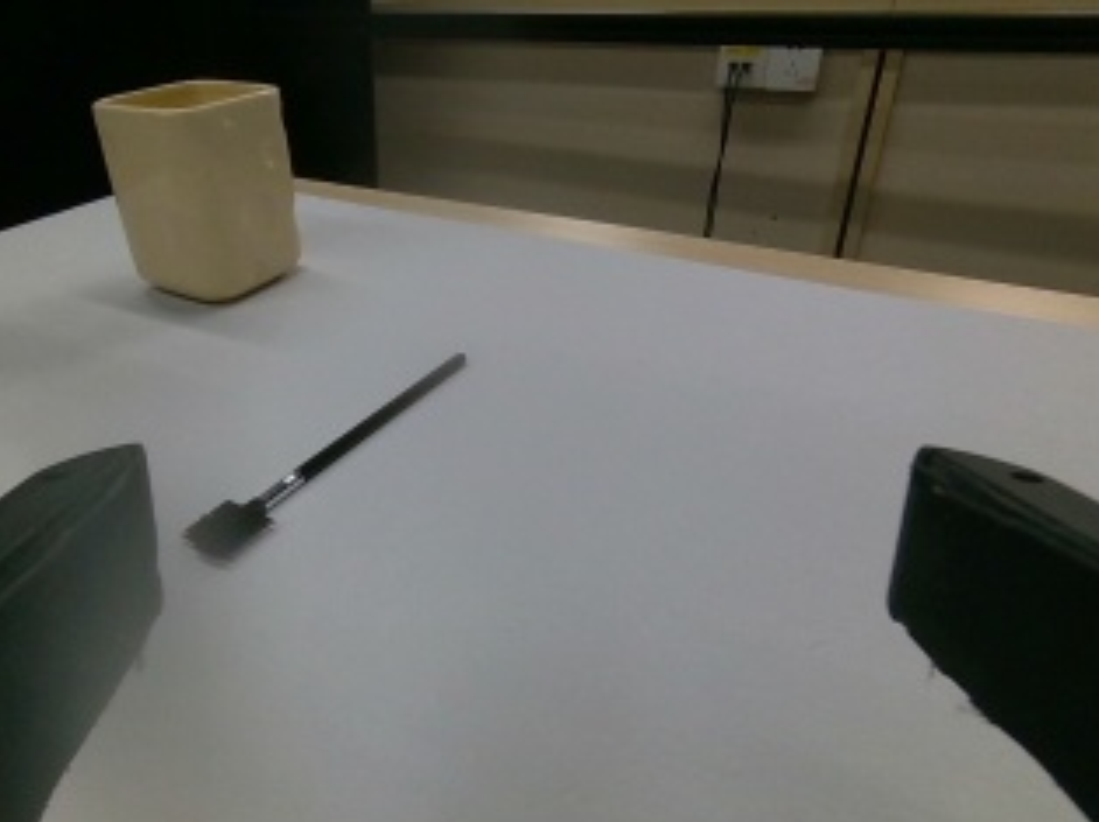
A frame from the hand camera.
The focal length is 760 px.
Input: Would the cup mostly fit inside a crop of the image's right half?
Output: No
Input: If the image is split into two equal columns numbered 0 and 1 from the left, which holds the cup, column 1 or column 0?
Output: Column 0
